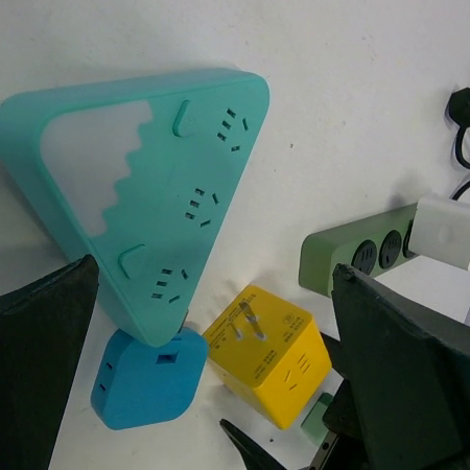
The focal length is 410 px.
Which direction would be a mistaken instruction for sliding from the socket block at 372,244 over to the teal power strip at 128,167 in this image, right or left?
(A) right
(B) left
(A) right
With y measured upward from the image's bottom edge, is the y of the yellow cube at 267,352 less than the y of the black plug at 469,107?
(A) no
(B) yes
(B) yes
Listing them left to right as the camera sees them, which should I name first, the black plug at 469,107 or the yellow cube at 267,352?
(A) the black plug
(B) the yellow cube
(B) the yellow cube
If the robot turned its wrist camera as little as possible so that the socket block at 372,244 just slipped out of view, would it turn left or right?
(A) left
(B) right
(A) left
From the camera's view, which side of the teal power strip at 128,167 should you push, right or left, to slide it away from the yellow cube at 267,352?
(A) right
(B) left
(A) right
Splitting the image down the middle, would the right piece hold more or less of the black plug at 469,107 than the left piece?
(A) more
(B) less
(A) more
